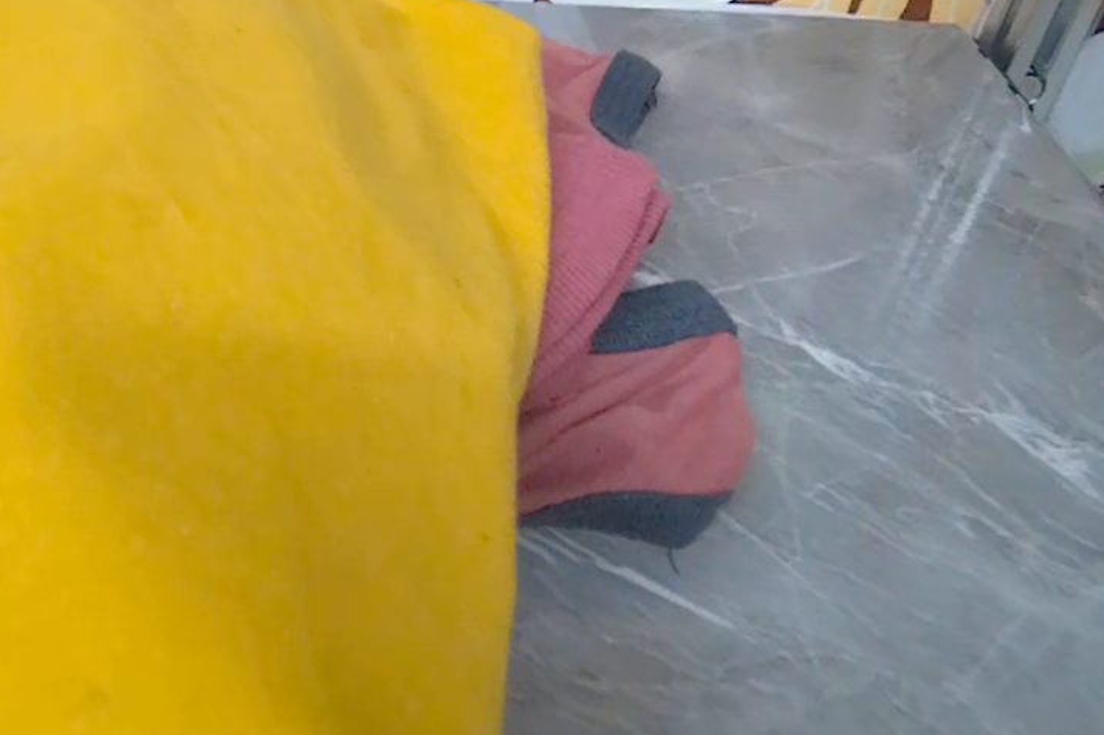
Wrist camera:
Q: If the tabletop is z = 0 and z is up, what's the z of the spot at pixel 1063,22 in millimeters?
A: 0
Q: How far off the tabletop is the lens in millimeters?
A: 195
